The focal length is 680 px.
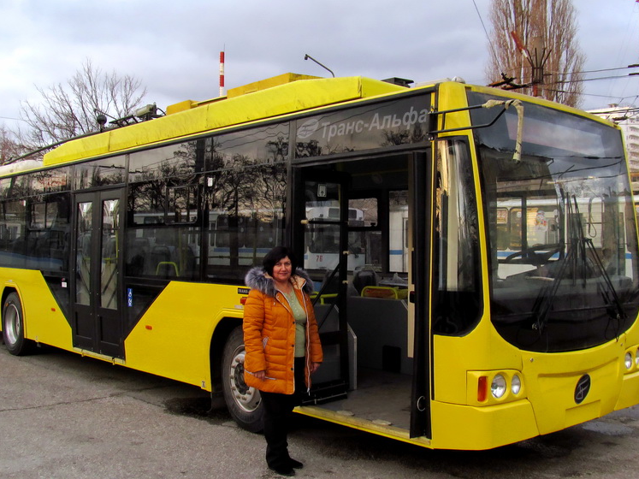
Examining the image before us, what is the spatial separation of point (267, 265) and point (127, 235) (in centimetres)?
327

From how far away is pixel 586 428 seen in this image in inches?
251

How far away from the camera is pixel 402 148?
16.2 ft

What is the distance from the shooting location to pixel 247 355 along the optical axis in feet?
16.4

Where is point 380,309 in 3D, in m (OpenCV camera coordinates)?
(0.64, 0.73, 7.18)

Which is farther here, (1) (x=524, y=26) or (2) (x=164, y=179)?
(1) (x=524, y=26)

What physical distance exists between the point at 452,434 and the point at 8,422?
14.8 feet

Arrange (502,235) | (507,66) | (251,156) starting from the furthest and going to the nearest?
(507,66) > (251,156) > (502,235)

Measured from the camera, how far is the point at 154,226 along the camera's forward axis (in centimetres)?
745

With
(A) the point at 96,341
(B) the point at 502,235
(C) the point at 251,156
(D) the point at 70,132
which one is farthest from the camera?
(D) the point at 70,132

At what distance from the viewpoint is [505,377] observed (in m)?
4.52

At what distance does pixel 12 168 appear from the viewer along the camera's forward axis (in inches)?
439

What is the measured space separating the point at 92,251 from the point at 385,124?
4865 mm

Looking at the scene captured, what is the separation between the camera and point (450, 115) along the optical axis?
183 inches

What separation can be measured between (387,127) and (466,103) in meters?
0.66

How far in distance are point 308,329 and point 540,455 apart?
2199 millimetres

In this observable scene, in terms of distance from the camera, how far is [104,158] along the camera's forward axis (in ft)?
27.7

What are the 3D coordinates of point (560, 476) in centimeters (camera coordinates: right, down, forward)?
(180, 177, 507)

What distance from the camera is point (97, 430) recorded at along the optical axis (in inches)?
252

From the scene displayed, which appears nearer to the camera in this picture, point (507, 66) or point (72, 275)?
point (72, 275)

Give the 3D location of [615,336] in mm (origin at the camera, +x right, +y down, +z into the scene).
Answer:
(2333, 765, 5350)

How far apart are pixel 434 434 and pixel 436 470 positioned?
722mm

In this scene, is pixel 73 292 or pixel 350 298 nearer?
pixel 350 298
